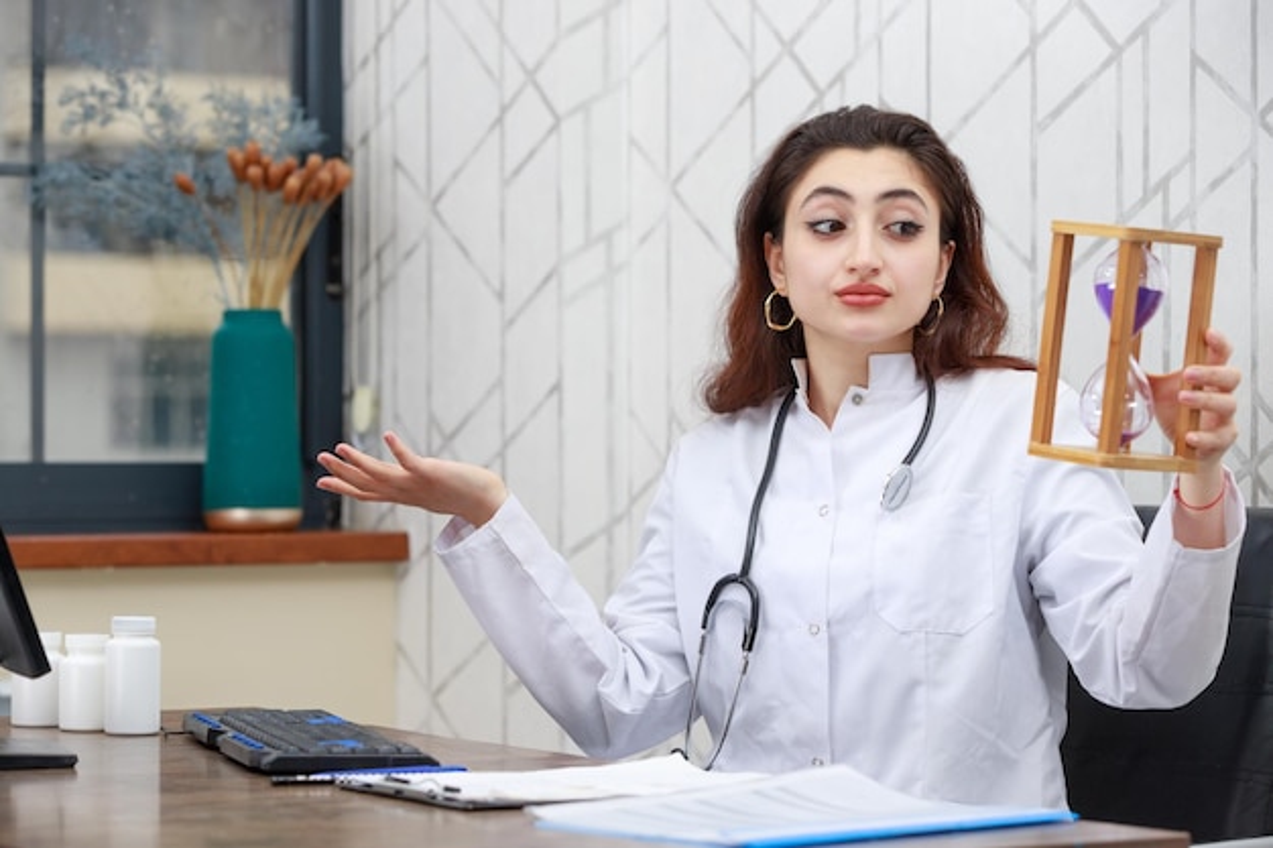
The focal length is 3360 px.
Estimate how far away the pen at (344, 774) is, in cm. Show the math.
Edge pixels: (270, 782), (465, 766)
Actual size across the view ≈ 14.3 cm
Apparent size = √((465 − 270)² + (782 − 766)²) = 196 px
Depth = focal length × actual size ÷ apparent size = 3360 × 14.3 ÷ 196 = 245.1 cm
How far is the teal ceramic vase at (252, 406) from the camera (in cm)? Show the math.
Edge pixels: (252, 308), (252, 530)
Actual size across the view ≈ 25.7 cm
Apparent size = 530 − 308 = 222 px
Depth = focal length × actual size ÷ apparent size = 3360 × 25.7 ÷ 222 = 389.0 cm
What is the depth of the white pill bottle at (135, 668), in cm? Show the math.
Edge pixels: (132, 615), (131, 735)
Actual size across the view ≈ 10.1 cm
Apparent size = √((132 − 131)² + (735 − 615)²) = 120 px
Depth = focal length × actual size ÷ apparent size = 3360 × 10.1 ÷ 120 = 282.8 cm
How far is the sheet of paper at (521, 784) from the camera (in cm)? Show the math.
Edge pixels: (392, 797), (756, 773)
Actual size across the view ≈ 25.7 cm
Apparent size = √((756 − 392)² + (797 − 773)²) = 365 px
Depth = focal length × actual size ÷ apparent size = 3360 × 25.7 ÷ 365 = 236.6 cm
